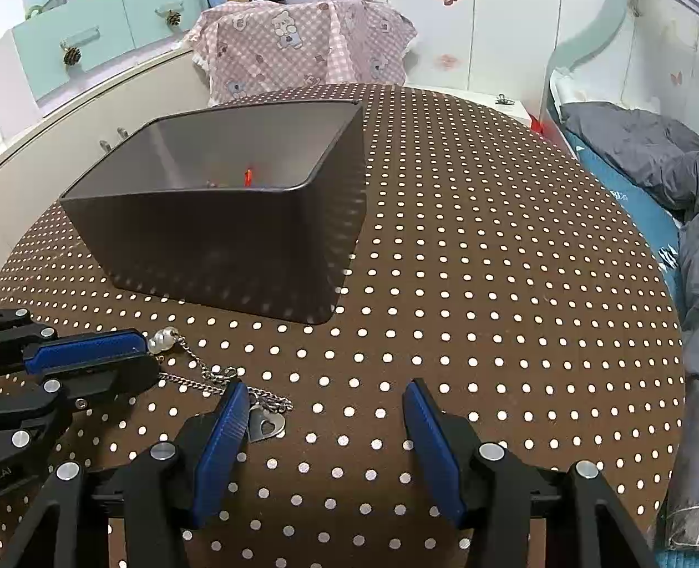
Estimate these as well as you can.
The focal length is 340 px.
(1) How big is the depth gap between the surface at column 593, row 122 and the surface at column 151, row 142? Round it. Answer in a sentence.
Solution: The surface at column 593, row 122 sits deeper in the scene than the surface at column 151, row 142, by 72 cm.
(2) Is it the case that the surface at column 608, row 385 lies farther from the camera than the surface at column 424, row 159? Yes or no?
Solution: no
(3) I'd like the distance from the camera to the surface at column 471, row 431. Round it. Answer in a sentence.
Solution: In this image, the depth of the surface at column 471, row 431 is roughly 9 cm.
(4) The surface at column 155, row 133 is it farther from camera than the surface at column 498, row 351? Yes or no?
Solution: yes
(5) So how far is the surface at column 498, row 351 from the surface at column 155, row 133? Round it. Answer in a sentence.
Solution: From the surface at column 498, row 351 to the surface at column 155, row 133 it is 24 cm.
